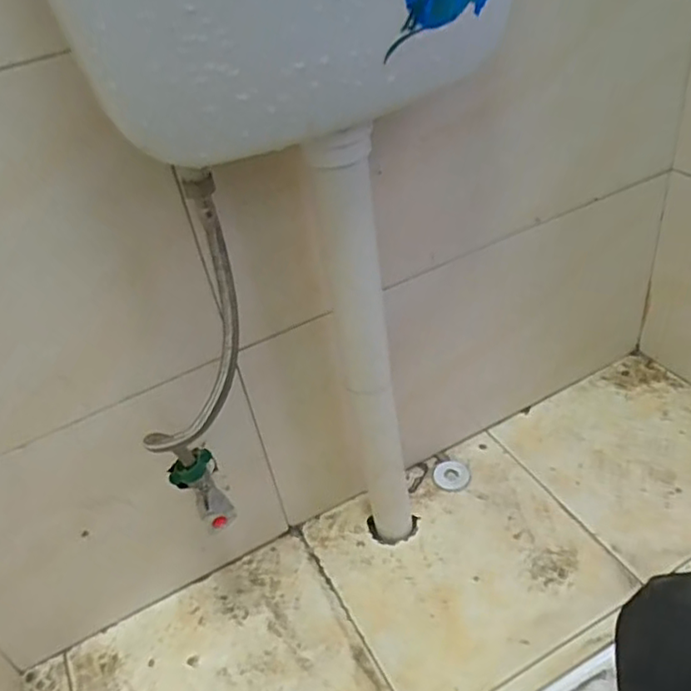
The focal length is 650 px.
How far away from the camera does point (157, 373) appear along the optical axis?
620 mm

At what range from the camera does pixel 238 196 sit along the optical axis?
59.4 cm

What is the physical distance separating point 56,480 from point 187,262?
0.822 ft

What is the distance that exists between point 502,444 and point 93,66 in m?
0.694

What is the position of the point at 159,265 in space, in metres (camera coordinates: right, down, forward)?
(-0.160, -0.068, 0.562)

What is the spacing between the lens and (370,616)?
28.96 inches

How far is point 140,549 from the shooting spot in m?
0.725

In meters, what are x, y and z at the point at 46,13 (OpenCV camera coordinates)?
(-0.190, -0.211, 0.416)

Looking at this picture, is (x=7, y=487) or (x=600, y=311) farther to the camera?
(x=600, y=311)

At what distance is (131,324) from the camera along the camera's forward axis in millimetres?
585

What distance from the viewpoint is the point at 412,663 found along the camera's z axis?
0.689 m

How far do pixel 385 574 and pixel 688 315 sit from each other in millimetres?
542

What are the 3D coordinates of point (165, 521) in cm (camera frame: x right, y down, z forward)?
(-19.9, 19.4, 72.2)

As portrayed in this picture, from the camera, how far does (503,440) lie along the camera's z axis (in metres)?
0.908

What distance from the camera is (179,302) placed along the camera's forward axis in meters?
0.589

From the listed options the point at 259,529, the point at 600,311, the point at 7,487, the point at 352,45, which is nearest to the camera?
the point at 352,45

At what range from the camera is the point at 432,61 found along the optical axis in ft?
1.581

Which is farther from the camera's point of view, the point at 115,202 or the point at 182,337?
the point at 182,337

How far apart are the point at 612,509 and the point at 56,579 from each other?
648mm

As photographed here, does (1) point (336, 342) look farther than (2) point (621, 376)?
No

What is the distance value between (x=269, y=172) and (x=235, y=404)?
254mm

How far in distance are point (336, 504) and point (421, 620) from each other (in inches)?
7.38

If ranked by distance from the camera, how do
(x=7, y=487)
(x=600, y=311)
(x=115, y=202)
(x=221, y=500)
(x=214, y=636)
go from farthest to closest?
(x=600, y=311)
(x=214, y=636)
(x=221, y=500)
(x=7, y=487)
(x=115, y=202)
